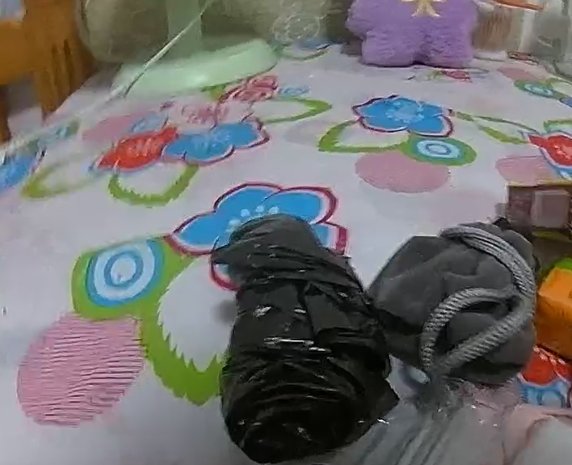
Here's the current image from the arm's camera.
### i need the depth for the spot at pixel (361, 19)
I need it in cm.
Around 47.8 cm

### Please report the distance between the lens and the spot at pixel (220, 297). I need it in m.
Around 0.196 m

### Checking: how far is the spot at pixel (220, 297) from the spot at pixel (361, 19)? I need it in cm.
Around 38.6 cm

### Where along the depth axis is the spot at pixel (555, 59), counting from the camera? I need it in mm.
Around 502 mm

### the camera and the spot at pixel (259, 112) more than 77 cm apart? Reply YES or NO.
NO

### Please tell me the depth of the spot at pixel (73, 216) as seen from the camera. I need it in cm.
Around 26.6 cm

